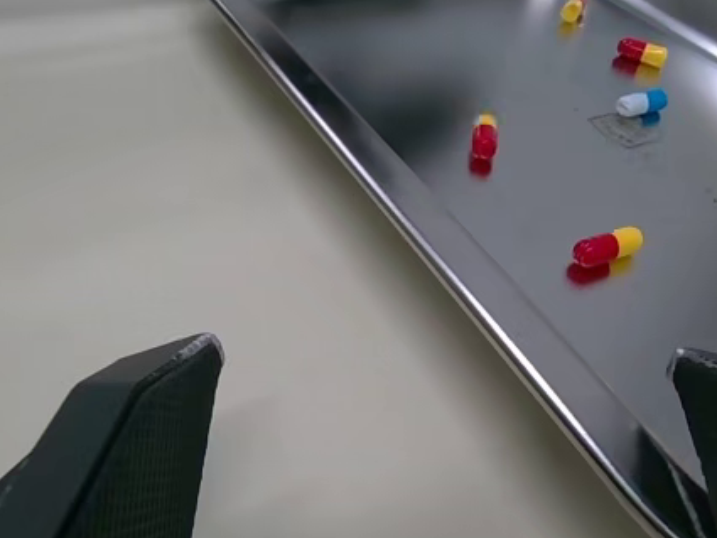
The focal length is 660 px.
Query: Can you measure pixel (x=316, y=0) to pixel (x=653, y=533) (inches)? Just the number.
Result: 9.5
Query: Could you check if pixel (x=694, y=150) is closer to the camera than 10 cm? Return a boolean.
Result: false
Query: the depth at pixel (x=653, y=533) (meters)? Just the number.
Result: 0.090
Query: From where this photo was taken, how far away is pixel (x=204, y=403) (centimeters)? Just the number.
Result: 9.9
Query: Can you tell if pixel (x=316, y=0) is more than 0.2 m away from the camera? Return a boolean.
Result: true
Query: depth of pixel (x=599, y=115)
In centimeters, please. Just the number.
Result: 22.5
